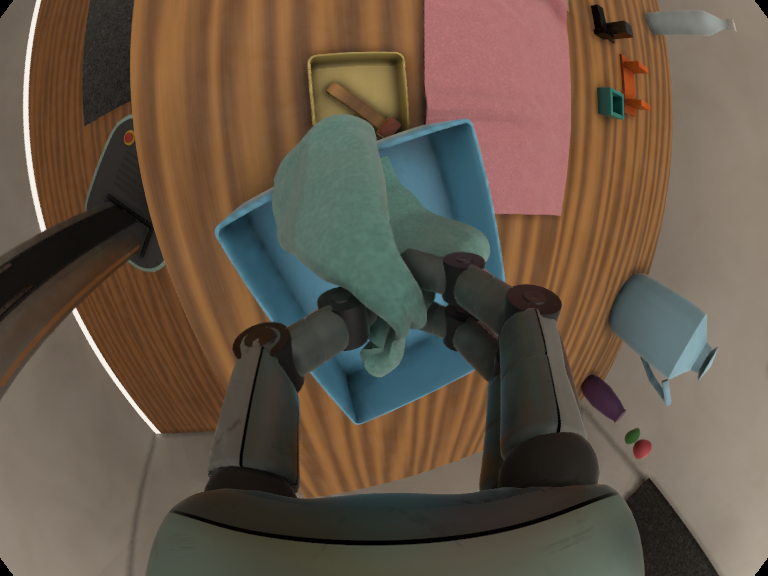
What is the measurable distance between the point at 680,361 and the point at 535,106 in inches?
27.30

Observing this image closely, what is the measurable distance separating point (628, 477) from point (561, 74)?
1.812m

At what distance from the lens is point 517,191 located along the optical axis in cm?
39.2

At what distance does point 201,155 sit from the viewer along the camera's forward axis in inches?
10.40

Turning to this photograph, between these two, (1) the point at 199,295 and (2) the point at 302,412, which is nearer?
(1) the point at 199,295

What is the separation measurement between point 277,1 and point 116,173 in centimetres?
79.1

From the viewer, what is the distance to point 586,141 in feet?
1.255

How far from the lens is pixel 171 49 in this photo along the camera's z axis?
7.23 inches

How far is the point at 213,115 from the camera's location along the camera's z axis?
0.247 meters

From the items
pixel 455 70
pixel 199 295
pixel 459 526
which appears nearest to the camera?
pixel 459 526

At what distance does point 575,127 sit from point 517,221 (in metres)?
0.221

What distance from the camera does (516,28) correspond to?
0.263 m

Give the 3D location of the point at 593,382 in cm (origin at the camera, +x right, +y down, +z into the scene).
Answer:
(73.6, 33.2, 76.6)

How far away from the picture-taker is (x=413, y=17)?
0.243m

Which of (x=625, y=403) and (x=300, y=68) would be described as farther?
(x=625, y=403)

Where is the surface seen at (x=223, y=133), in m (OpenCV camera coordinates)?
(-0.189, -0.182, 0.261)

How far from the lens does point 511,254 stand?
449 millimetres

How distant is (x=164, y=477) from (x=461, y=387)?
1825mm

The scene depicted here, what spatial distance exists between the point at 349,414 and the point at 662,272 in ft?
4.431

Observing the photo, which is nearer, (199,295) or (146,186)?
(146,186)

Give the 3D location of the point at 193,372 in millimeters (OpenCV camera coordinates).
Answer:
(-1005, 446, 1213)

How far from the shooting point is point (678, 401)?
0.701 m

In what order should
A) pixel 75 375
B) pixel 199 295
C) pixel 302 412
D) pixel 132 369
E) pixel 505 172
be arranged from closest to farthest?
pixel 199 295 → pixel 505 172 → pixel 302 412 → pixel 75 375 → pixel 132 369
